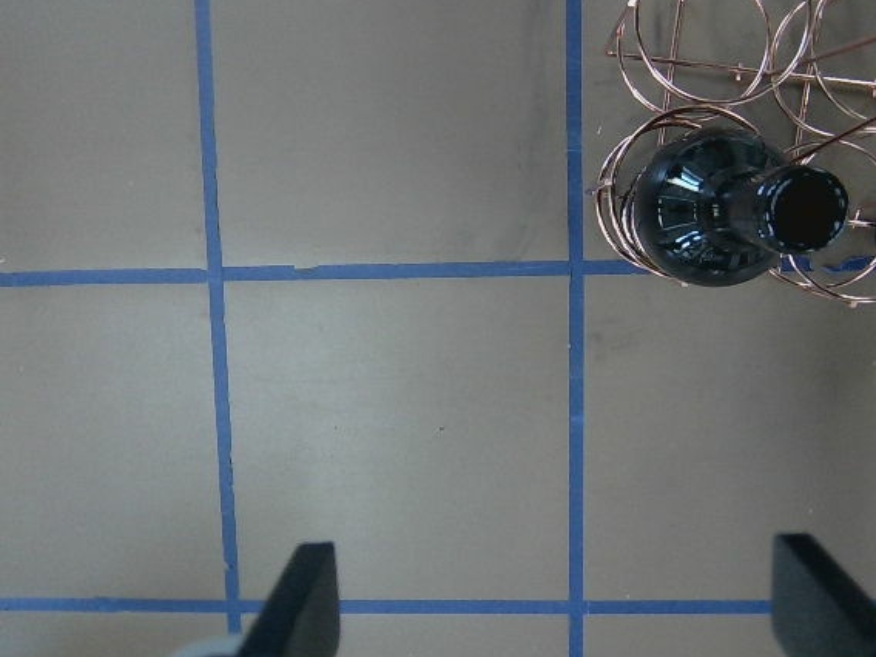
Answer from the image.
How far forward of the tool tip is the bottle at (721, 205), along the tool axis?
12.6 centimeters

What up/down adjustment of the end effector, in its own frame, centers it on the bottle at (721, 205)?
Up by 7.7 centimeters

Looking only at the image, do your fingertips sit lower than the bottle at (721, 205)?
Yes

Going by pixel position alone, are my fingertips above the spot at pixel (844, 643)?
Yes

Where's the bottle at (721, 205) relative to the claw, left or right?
Right

